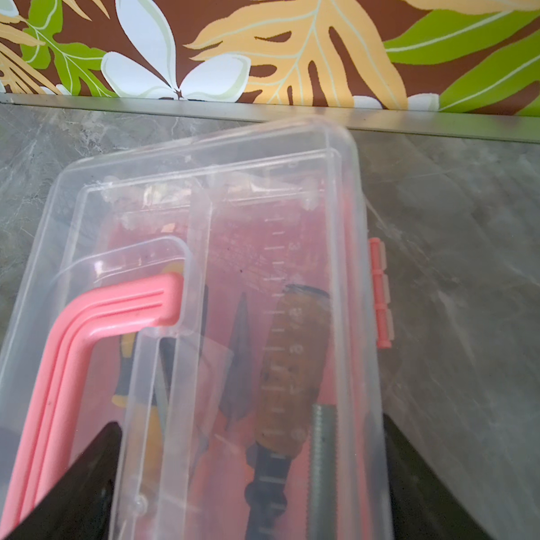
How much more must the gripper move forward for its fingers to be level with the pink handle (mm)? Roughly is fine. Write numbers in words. Twenty-four millimetres
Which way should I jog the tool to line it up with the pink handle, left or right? Left
